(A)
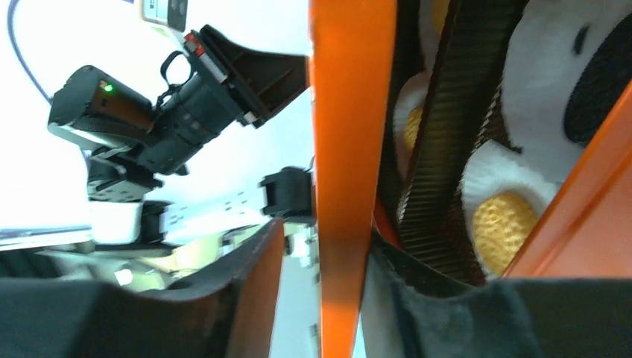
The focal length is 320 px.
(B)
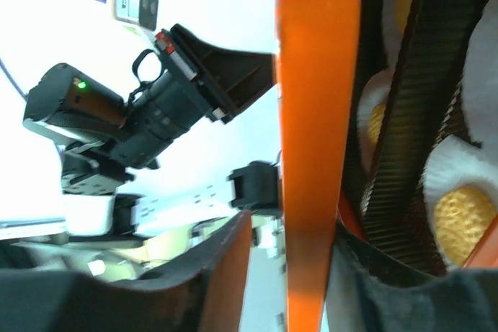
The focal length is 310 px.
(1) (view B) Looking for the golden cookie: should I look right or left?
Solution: Right.
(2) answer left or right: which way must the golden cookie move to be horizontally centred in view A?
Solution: Left.
